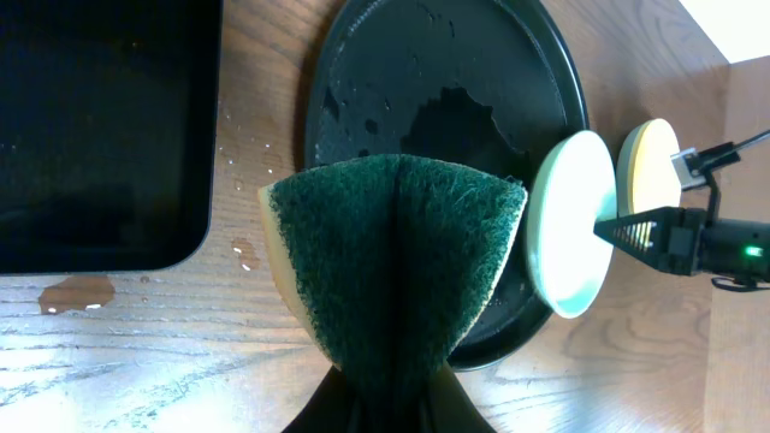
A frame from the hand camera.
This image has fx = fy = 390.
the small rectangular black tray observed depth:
0.200 m
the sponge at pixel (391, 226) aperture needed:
0.048 m
